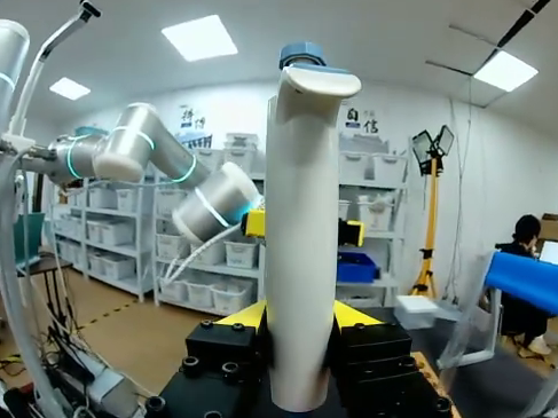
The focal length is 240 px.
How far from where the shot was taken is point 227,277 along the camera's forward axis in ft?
7.887

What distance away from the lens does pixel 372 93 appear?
2395mm

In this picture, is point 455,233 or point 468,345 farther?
point 455,233

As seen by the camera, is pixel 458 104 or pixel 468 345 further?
pixel 458 104

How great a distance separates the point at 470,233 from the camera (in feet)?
7.024

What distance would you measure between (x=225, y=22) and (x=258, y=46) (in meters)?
0.467

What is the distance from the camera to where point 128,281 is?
2.408 metres

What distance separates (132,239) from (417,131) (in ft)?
12.143

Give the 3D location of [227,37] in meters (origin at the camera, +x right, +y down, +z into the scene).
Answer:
(-0.512, -1.579, 1.788)

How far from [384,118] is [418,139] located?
606mm

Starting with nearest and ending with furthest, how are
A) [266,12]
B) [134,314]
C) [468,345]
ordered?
[468,345]
[266,12]
[134,314]

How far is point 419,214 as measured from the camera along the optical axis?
7.379 feet

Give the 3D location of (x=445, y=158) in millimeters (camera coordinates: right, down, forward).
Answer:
(1855, -587, 2220)

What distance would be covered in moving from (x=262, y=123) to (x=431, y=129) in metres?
1.937

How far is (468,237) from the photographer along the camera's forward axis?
7.030 ft

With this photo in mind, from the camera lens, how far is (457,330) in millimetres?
352

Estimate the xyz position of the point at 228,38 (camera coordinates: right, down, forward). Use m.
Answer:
(-0.503, -1.573, 1.801)

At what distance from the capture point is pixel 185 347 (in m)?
1.537

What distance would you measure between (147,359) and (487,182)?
383.4 centimetres

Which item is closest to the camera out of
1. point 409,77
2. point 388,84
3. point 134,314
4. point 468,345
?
point 468,345

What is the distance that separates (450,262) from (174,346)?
284.0 centimetres

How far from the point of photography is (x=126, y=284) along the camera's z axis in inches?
90.94
